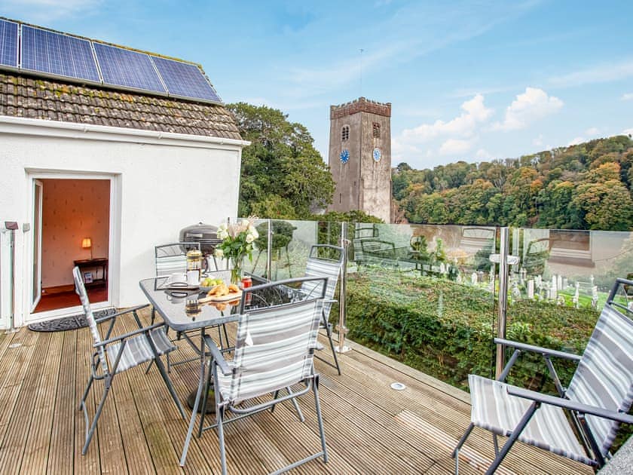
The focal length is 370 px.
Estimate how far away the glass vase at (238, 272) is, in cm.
347.1
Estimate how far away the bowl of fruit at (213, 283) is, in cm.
340.6
